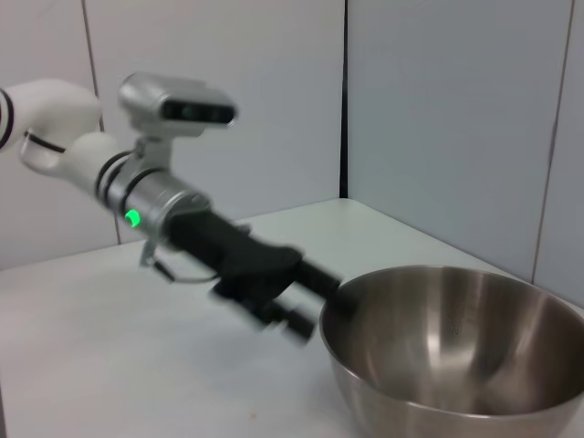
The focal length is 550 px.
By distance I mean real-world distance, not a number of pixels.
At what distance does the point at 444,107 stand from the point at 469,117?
0.045m

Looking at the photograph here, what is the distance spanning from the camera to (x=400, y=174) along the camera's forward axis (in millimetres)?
878

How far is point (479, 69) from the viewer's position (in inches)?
27.45

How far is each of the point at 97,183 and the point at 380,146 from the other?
521 millimetres

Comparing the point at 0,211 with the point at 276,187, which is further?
the point at 276,187

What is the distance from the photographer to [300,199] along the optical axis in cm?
97.5

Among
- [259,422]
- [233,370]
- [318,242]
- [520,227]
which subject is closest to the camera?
[259,422]

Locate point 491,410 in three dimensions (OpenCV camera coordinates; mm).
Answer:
(167, 165, 483)

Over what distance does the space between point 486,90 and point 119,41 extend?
0.479 m

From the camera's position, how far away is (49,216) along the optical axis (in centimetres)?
76.6

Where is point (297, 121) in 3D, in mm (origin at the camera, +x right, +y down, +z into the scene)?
(-2, -163, 916)

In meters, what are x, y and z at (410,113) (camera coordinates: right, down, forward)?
(0.166, -0.158, 0.822)

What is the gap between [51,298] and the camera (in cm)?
68.1

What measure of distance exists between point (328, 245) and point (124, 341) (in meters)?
0.339

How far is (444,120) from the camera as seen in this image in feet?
2.517

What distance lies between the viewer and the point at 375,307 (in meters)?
0.541

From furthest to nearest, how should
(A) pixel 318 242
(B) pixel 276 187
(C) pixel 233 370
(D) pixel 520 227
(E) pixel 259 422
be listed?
(B) pixel 276 187
(A) pixel 318 242
(D) pixel 520 227
(C) pixel 233 370
(E) pixel 259 422

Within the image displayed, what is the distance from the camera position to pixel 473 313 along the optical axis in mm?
535

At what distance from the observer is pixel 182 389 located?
1.706 feet

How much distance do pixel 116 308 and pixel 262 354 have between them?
20.2 centimetres

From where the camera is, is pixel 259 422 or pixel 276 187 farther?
pixel 276 187

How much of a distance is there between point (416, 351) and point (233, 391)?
7.08 inches
